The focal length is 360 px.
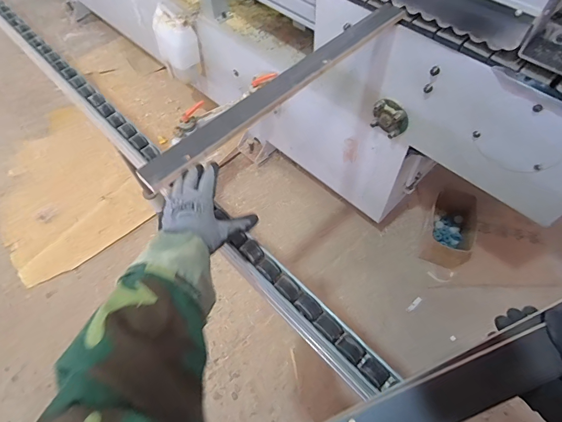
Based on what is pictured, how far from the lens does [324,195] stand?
1755 millimetres

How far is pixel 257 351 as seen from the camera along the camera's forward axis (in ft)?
4.451

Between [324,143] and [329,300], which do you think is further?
[329,300]

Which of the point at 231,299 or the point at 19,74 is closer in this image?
the point at 231,299

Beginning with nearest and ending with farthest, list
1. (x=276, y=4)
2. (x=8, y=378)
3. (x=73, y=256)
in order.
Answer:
(x=276, y=4) → (x=8, y=378) → (x=73, y=256)

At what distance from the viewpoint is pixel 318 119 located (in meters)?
1.256

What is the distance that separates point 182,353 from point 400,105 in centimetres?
85.5

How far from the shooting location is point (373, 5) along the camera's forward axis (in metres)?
0.854

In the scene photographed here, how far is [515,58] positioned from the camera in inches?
28.01

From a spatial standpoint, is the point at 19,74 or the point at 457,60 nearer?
the point at 457,60

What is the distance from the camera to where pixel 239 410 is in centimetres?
123.5

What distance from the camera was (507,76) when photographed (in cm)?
72.7

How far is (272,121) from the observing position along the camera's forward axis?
147.6 cm

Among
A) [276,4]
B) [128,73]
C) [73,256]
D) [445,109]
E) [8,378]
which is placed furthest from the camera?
[128,73]

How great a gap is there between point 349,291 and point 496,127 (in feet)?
2.848

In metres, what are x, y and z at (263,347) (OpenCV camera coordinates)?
(-0.064, 0.517, 1.365)

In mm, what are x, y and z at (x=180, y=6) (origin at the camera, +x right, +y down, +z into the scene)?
(-408, -827, 1458)

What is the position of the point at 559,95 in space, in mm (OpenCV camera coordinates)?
(542, -226, 701)

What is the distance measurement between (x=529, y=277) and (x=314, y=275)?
2.811 feet

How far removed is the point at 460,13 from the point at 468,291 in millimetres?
1067

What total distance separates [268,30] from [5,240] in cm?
145.5

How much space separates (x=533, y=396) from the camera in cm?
38.3

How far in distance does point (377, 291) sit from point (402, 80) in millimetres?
854
